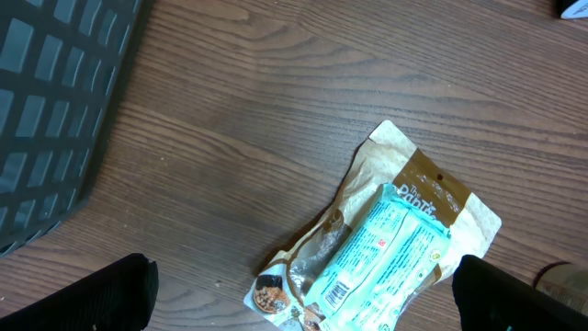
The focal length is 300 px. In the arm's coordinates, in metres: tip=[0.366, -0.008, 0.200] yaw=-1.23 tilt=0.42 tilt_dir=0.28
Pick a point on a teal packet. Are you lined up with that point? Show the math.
Teal packet: at (392, 249)
Going straight down, the gripper lands at: (288, 192)
Offset right in the picture ~ 0.089 m
Offset up in the picture ~ -0.041 m
Picture right, in the arm's axes = (cos(yaw), sin(yaw)) = (cos(-1.23), sin(-1.23)) = (0.334, -0.942)
Picture up, in the arm's axes = (-sin(yaw), cos(yaw)) = (0.942, 0.334)
Move = offset right * picture right + offset up * picture up = 0.089 * (0.334, -0.942) + (-0.041) * (0.942, 0.334) = (-0.009, -0.098) m
Goal = tip + move = (0.366, -0.008) + (-0.009, -0.098) = (0.357, -0.106) m
Distance to move = sqrt((-0.009)**2 + (-0.098)**2) = 0.098 m
Lined up (within 0.02 m)? 0.098 >= 0.02, so no
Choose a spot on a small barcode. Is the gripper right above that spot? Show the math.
Small barcode: at (337, 293)
Going straight down, the gripper lands at: (288, 192)
Offset right in the picture ~ 0.043 m
Offset up in the picture ~ -0.081 m
Picture right, in the arm's axes = (cos(yaw), sin(yaw)) = (cos(-1.23), sin(-1.23)) = (0.334, -0.942)
Picture up, in the arm's axes = (-sin(yaw), cos(yaw)) = (0.942, 0.334)
Move = offset right * picture right + offset up * picture up = 0.043 * (0.334, -0.942) + (-0.081) * (0.942, 0.334) = (-0.062, -0.068) m
Goal = tip + move = (0.366, -0.008) + (-0.062, -0.068) = (0.304, -0.076) m
Distance to move = sqrt((-0.062)**2 + (-0.068)**2) = 0.092 m
Lined up (within 0.02 m)? 0.092 >= 0.02, so no
